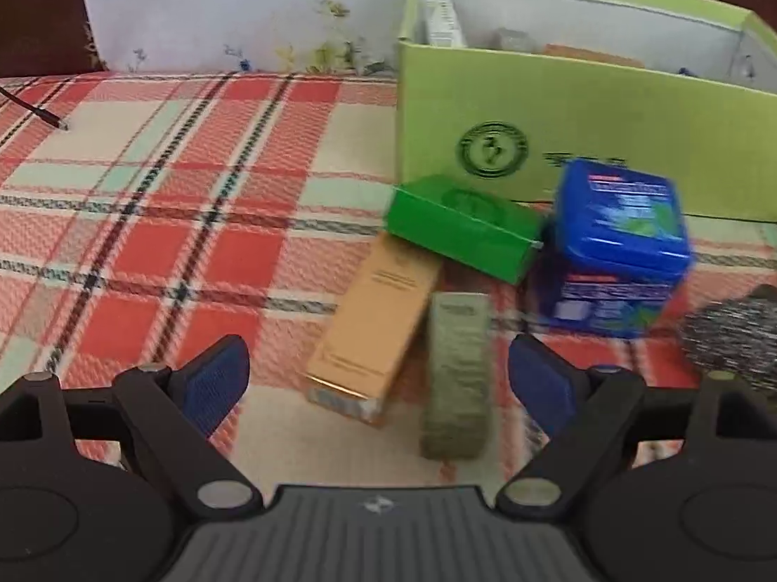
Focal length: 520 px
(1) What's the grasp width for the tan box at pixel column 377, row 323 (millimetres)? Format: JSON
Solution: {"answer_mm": 32}
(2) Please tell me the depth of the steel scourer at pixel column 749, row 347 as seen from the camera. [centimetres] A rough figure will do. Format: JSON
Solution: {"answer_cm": 17}
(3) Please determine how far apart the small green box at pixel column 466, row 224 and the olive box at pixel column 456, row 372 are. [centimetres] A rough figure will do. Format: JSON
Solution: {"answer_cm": 6}
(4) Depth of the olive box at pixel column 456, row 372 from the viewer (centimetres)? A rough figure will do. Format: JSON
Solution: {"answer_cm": 18}
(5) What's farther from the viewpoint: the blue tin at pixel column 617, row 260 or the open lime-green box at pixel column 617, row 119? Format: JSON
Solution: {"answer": "open lime-green box"}
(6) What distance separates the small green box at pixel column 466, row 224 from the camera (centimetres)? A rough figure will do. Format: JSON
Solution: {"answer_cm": 21}
